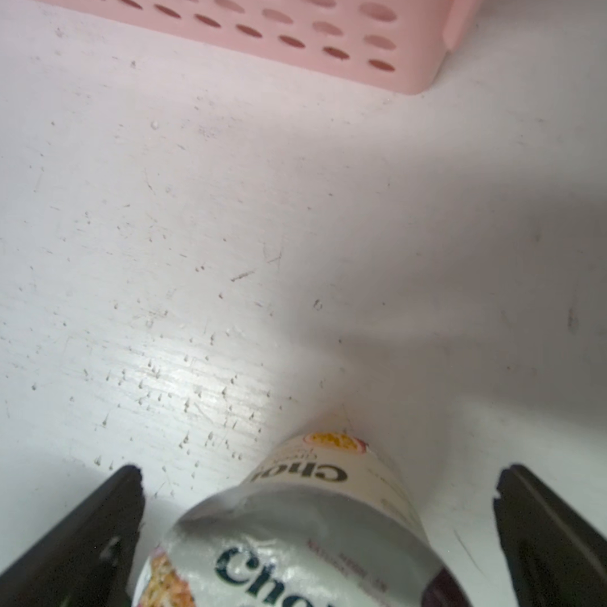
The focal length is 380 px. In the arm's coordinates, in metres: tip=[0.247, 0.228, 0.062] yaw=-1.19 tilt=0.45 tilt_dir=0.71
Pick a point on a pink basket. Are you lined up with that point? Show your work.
Pink basket: pixel (349, 3)
Spot straight below the gripper: (342, 400)
Error right in the image ≈ 0.007 m
Error up in the image ≈ 0.106 m
Image right, in the arm's axes = (cos(yaw), sin(yaw)) = (cos(-1.19), sin(-1.19)) = (0.372, -0.928)
Image up, in the arm's axes = (-sin(yaw), cos(yaw)) = (0.928, 0.372)
Move = error right × image right + error up × image up = 0.007 × (0.372, -0.928) + 0.106 × (0.928, 0.372) = (0.101, 0.033) m
Target = tip + move = (0.247, 0.228) + (0.101, 0.033) = (0.348, 0.261) m
Length of the move = √(0.101² + 0.033²) = 0.106 m
Lined up (within 0.02 m)? 0.106 ≥ 0.02, so no
